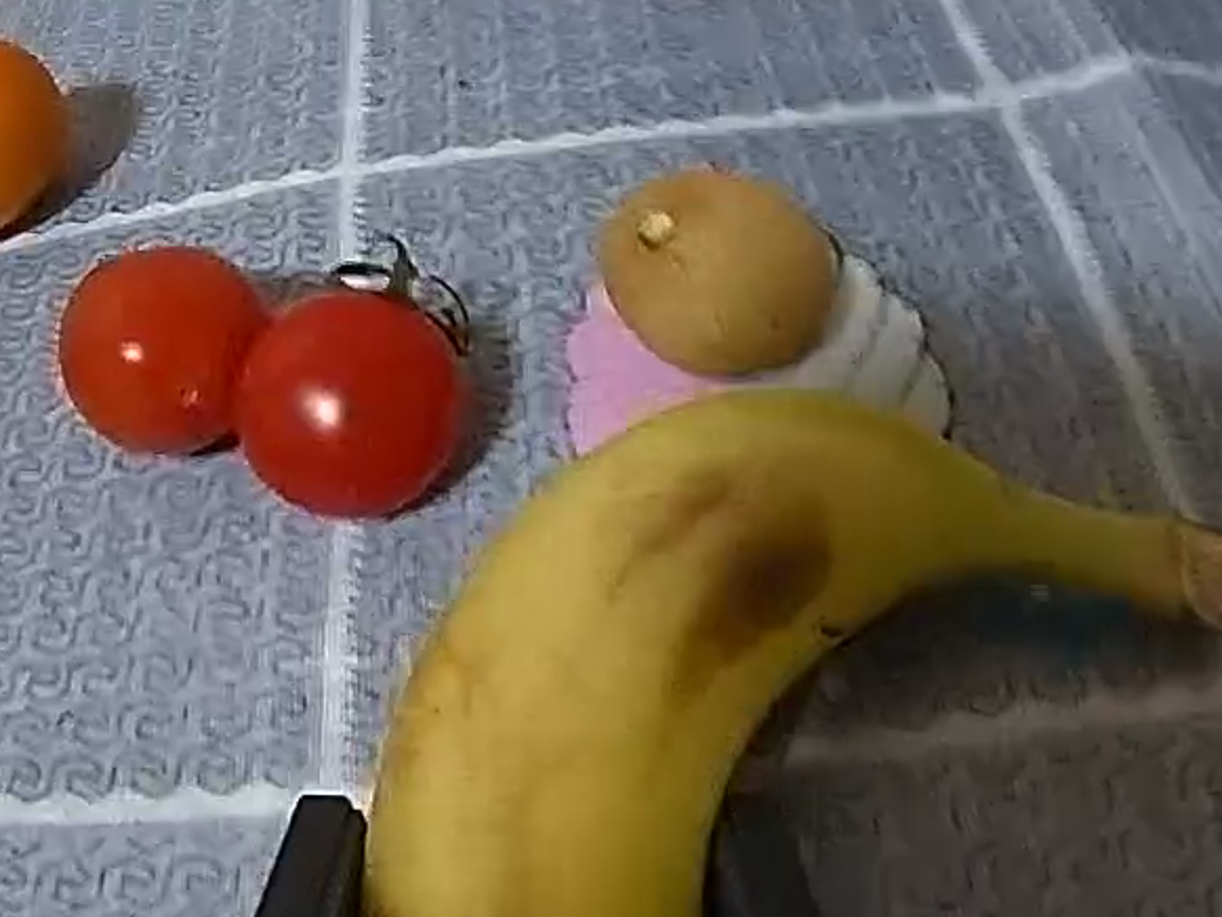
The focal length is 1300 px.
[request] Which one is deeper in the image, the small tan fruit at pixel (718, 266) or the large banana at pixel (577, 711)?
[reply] The small tan fruit.
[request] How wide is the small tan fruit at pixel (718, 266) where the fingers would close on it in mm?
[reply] 29 mm.
